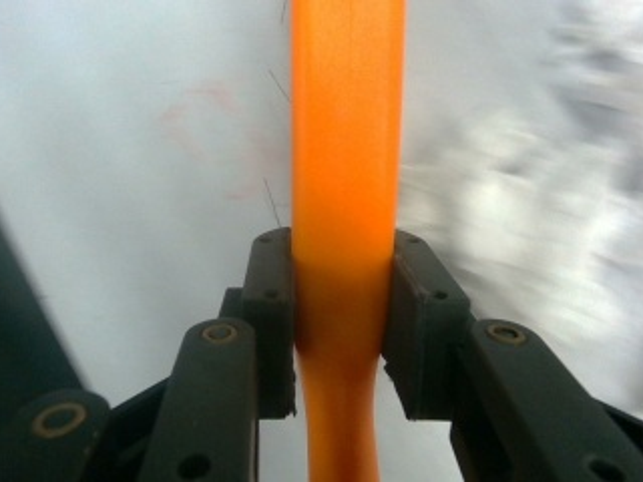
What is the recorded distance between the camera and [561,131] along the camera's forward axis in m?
0.15

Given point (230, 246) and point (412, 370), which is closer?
point (412, 370)

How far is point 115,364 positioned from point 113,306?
2.4cm

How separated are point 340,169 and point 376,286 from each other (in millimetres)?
26

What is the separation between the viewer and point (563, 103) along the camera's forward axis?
15.4 centimetres

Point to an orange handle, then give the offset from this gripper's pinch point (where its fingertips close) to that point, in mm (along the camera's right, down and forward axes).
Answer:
(346,129), offset (3, -30, -28)

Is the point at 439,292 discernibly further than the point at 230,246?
No

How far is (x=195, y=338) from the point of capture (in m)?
0.07

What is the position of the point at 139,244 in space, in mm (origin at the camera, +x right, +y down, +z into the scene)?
(-72, 1, 169)

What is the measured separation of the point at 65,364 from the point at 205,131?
0.11 meters

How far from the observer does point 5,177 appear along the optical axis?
0.567ft

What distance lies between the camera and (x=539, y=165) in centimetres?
15.5

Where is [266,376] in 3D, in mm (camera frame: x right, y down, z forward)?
(-10, 25, 79)

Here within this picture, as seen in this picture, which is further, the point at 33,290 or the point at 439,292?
the point at 33,290

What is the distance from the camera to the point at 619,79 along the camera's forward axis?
0.15 metres

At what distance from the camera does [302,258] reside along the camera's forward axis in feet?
0.30

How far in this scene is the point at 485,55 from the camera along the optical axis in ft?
0.51

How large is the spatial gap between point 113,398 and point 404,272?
0.14m
